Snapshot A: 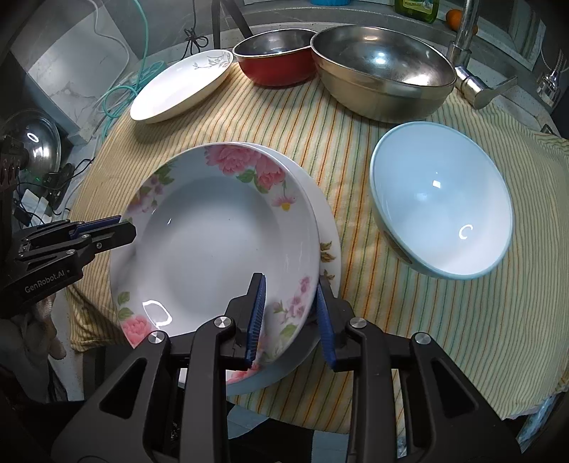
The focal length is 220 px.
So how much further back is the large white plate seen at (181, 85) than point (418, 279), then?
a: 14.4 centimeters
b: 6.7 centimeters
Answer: a
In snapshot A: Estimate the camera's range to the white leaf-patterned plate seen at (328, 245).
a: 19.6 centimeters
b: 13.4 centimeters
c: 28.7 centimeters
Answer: b
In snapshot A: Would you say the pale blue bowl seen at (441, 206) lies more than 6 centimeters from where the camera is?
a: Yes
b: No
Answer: a
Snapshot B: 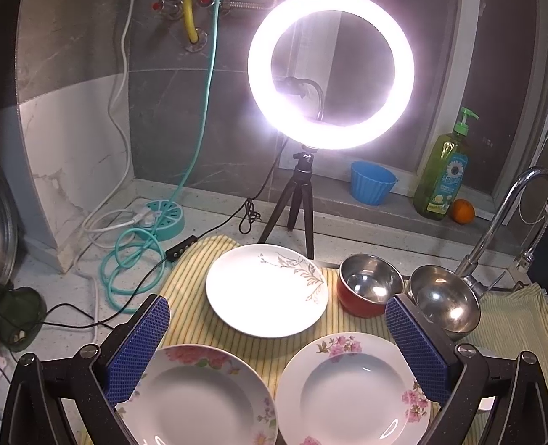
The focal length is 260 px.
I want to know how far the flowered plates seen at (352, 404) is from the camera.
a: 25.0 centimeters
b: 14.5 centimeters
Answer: a
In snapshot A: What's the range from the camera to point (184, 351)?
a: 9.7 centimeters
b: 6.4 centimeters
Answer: b
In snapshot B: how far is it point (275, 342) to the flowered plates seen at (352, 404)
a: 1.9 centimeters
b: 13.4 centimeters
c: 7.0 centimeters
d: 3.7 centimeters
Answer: b
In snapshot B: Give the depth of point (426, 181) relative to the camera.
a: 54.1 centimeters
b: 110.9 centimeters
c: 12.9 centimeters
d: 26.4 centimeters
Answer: a
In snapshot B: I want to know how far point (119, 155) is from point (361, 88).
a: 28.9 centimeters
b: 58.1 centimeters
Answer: b
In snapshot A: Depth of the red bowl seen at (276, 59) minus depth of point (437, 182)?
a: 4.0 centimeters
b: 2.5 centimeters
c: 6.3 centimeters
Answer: a
